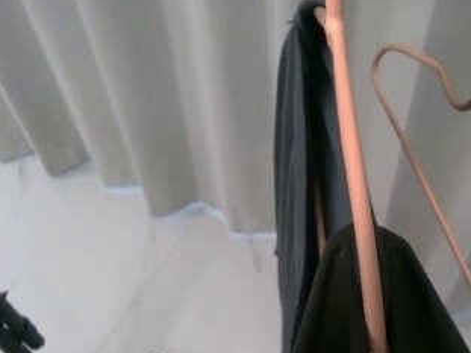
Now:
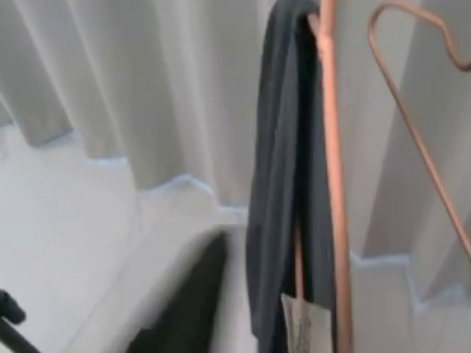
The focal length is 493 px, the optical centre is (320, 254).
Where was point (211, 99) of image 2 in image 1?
[224, 130]
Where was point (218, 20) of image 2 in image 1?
[232, 56]
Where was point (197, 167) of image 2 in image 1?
[210, 194]
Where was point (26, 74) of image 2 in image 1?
[47, 108]
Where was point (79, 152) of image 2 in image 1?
[96, 181]
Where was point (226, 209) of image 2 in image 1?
[238, 236]
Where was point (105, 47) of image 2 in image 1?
[123, 82]
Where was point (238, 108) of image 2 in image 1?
[250, 138]
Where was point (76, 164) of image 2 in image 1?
[93, 193]
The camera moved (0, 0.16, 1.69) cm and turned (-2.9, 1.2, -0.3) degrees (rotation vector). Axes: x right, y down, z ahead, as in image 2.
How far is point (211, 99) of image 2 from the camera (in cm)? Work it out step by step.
In image 1: (224, 130)
Lens distortion: small
Corrected for the turn = (224, 130) rotated by (2.9, -1.2, 0.3) degrees = (213, 102)
Disparity in y = 102 - 99 = 3 px, too small to triangulate
Depth ≈ 106.0 cm
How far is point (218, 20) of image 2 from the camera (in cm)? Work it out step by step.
In image 1: (232, 56)
Lens distortion: small
Corrected for the turn = (232, 56) rotated by (2.9, -1.2, 0.3) degrees = (220, 25)
Disparity in y = 25 - 20 = 5 px, too small to triangulate
Depth ≈ 89.8 cm
